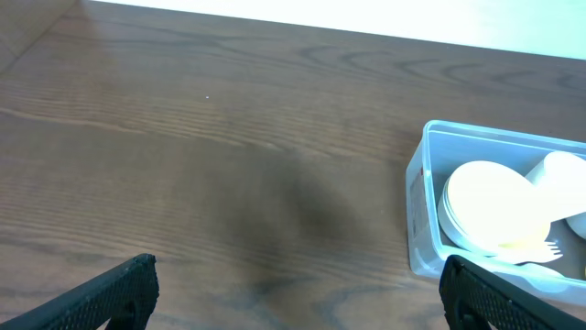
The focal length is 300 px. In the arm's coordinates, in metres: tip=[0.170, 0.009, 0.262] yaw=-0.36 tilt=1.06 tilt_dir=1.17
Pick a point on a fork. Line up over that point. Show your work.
Fork: pixel (542, 252)
Where the gripper would land: below the picture
Gap right in the picture ≈ 0.323 m
Gap up in the picture ≈ 0.093 m
Picture right, in the arm's axes = (cos(yaw), sin(yaw)) = (cos(-0.36), sin(-0.36)) = (0.936, -0.352)
Picture up, in the arm's axes = (-sin(yaw), cos(yaw)) = (0.352, 0.936)
Move = gap right × picture right + gap up × picture up = 0.323 × (0.936, -0.352) + 0.093 × (0.352, 0.936) = (0.335, -0.027) m
Goal = tip + move = (0.170, 0.009) + (0.335, -0.027) = (0.505, -0.018) m
Distance to move = √(0.335² + (-0.027)²) = 0.336 m
Lined up to begin with (within 0.02 m)? 0.336 ≥ 0.02, so no
